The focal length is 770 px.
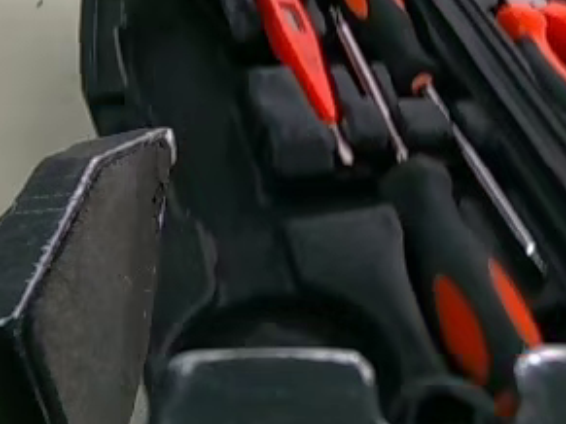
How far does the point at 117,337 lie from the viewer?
3.22 inches

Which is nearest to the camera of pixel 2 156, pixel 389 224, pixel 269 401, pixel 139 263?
pixel 269 401

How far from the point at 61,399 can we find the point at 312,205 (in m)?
0.187

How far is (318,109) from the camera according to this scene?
267mm

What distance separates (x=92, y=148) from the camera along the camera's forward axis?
0.086 m

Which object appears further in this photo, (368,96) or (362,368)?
(368,96)

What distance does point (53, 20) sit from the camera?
1.065 feet

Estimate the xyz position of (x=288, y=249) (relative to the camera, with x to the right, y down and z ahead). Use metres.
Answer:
(0.003, 0.010, 0.224)

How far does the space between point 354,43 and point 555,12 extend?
0.299 ft

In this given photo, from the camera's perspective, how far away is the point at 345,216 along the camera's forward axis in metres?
0.231

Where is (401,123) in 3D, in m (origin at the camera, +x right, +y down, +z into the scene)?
(0.042, -0.031, 0.264)

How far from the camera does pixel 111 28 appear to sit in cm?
28.0

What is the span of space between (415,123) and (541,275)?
0.067 metres

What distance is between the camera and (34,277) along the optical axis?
0.064 meters

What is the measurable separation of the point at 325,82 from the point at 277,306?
0.096m

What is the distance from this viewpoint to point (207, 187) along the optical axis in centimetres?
25.3

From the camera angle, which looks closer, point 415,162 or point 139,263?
point 139,263

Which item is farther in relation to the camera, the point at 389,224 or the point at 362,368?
the point at 389,224

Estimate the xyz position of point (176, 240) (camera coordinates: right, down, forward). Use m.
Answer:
(-0.029, 0.007, 0.220)

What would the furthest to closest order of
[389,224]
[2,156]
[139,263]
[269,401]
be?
[2,156], [389,224], [139,263], [269,401]

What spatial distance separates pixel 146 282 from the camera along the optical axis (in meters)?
0.094

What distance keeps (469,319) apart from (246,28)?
15.2cm

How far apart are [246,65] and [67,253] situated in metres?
0.242
